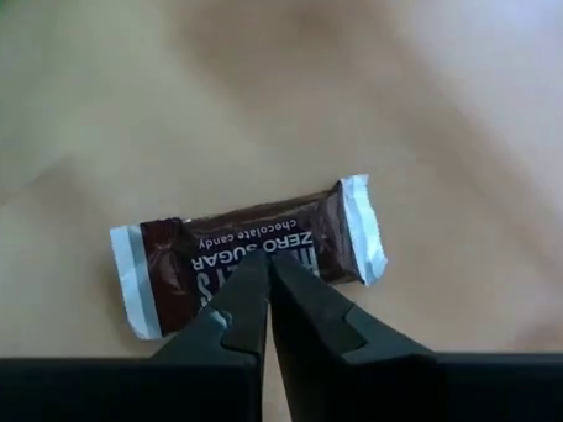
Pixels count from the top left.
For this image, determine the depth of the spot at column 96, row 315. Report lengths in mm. About 109 millimetres.
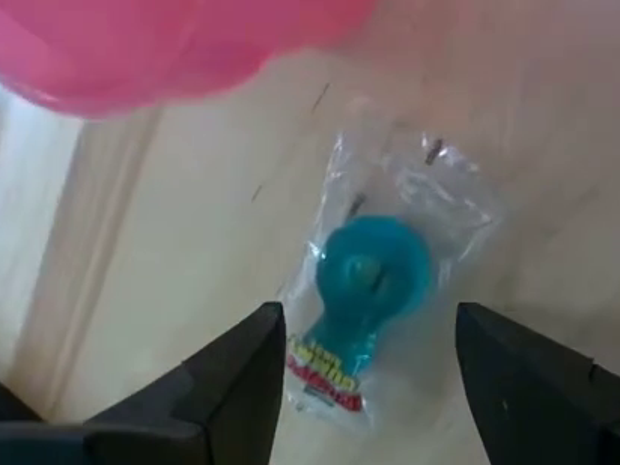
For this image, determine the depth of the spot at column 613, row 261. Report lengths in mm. About 97 millimetres.
